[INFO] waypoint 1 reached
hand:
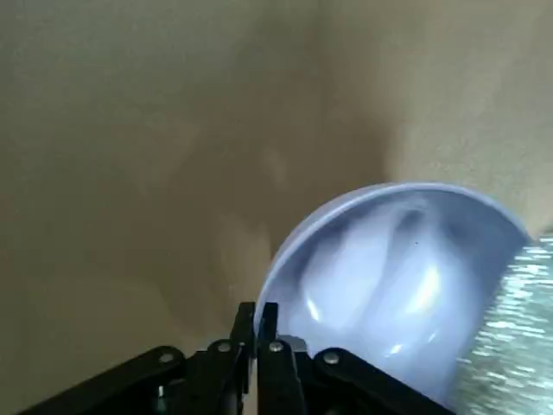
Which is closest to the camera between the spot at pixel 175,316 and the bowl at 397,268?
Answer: That would be the bowl at 397,268.
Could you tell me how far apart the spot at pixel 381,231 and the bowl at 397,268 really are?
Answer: Roughly 24 mm in a straight line.
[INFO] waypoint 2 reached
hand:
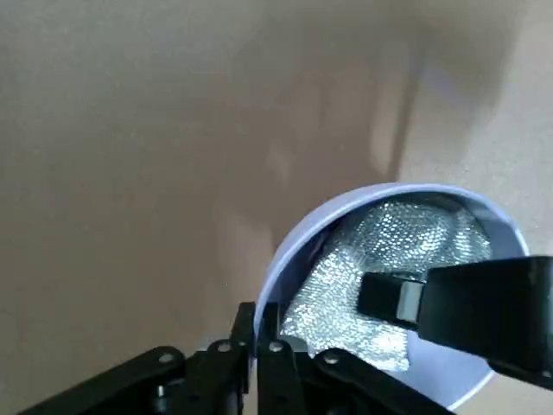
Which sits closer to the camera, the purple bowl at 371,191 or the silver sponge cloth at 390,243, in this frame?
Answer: The purple bowl is closest.
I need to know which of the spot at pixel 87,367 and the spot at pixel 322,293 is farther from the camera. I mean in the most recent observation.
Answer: The spot at pixel 87,367 is further away.
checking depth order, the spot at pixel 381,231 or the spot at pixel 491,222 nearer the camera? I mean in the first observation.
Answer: The spot at pixel 491,222 is nearer the lens.
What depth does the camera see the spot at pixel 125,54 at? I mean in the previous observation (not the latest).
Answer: That's 155 mm.
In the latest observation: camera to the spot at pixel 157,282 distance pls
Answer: About 194 mm from the camera.
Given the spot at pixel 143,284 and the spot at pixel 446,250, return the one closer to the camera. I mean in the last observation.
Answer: The spot at pixel 446,250 is closer to the camera.
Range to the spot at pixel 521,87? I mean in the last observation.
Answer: About 194 mm.
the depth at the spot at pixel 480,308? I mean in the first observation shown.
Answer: 163 mm or so.
